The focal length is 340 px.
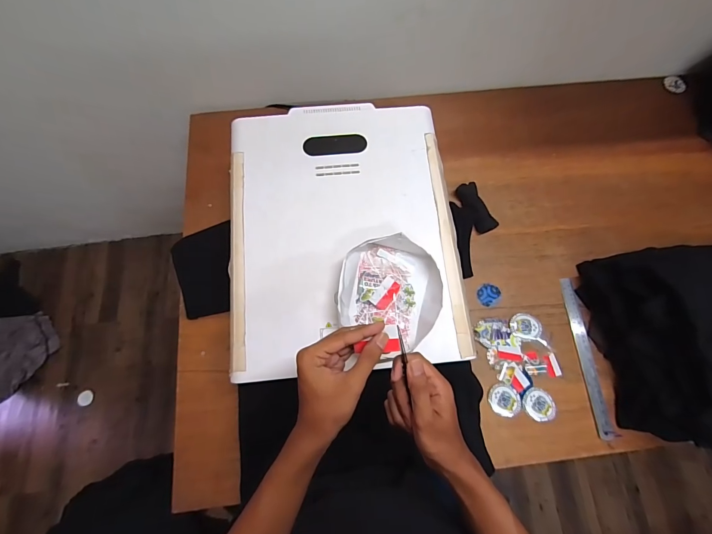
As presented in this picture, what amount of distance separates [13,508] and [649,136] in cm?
240.2

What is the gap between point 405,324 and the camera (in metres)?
0.568

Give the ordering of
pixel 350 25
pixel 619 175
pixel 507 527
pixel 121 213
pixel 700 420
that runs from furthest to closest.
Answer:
pixel 121 213, pixel 350 25, pixel 619 175, pixel 700 420, pixel 507 527

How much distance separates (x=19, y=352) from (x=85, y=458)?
55.4cm

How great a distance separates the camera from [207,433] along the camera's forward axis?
68.1 cm

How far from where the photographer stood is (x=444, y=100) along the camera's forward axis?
3.076 ft

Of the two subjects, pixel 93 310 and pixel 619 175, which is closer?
pixel 619 175

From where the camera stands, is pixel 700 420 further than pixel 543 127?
No

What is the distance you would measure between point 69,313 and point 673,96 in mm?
2357

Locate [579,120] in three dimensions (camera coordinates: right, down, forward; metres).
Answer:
(0.605, -0.398, 0.928)

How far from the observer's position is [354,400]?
36.4 cm

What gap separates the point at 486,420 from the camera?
680 mm

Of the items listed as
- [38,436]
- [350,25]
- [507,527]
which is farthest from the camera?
[38,436]

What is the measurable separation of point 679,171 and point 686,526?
4.595 feet

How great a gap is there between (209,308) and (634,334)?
856 millimetres

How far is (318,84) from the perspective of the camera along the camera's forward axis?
1174 mm

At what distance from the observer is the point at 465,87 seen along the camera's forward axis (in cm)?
102.9

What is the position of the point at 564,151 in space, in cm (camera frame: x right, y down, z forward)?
(54.1, -29.9, 88.8)

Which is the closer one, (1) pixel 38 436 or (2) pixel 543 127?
(2) pixel 543 127

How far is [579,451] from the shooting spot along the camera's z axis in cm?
67.9

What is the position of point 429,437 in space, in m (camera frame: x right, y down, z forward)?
(0.079, 0.184, 0.371)

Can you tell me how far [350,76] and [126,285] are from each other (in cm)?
135.7

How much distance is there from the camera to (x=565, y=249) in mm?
786
